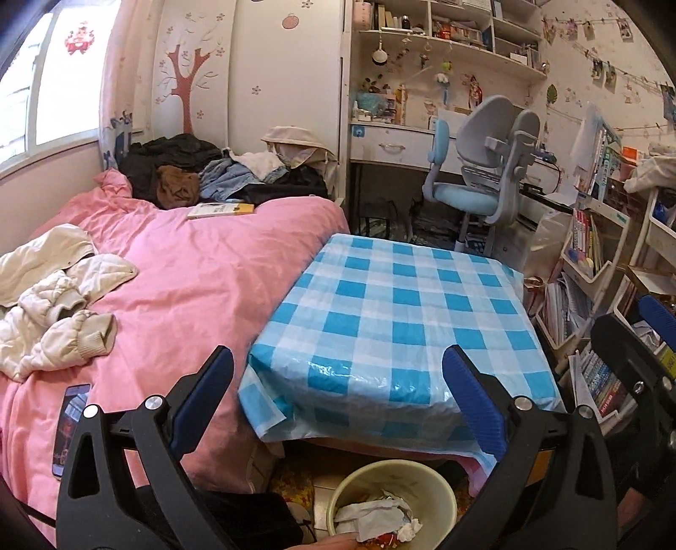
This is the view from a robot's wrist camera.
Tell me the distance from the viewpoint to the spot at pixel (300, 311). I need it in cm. 44.8 centimetres
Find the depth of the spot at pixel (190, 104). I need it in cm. 109.4 centimetres
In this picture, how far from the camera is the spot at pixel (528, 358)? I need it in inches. 13.5 inches
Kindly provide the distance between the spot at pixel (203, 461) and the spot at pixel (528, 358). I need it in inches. 20.0 inches
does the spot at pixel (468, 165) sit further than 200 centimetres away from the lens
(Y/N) N
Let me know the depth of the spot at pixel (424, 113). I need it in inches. 56.8 inches
